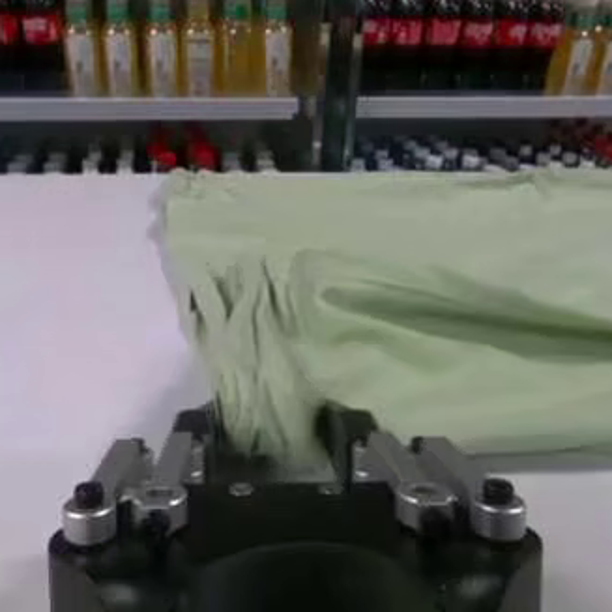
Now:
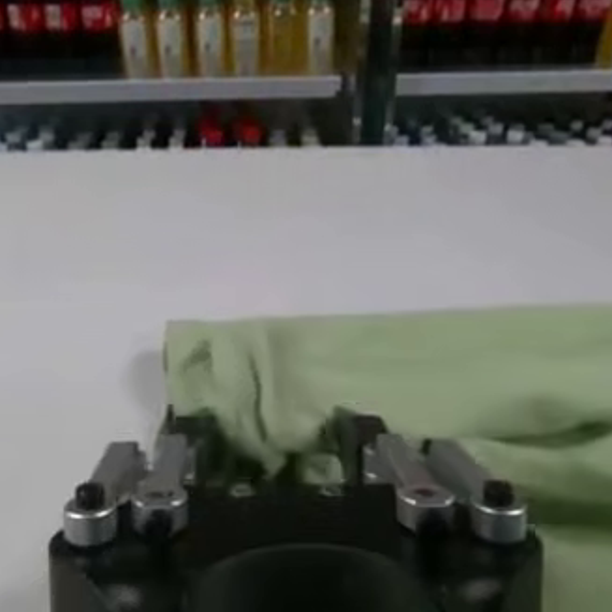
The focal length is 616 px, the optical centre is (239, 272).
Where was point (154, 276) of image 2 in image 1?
[144, 332]
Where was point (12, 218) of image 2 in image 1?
out of view
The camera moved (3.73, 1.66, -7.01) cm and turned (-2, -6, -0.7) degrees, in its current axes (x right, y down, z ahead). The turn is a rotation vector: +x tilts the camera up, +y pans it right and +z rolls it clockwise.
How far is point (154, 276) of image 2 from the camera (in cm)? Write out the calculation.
In image 1: (144, 332)
Lens distortion: small
With the camera's turn undone = (144, 332) rotated by (2, 6, 0.7) degrees = (209, 309)
Parallax in x = 209 - 154 = 55 px
Pixels from centre = 209 - 239 = -30 px
Depth = (focal length * move right - pixels from centre * move ahead) / parallax = (616 * 3.73 - (-30) * (-7.01)) / 55 = (2297.68 - 210.3) / 55 = 2087.38 / 55 = 38.0 cm
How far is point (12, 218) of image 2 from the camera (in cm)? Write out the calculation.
In image 1: out of view, so can't triangulate
Depth by eye ≈ 45.6 cm
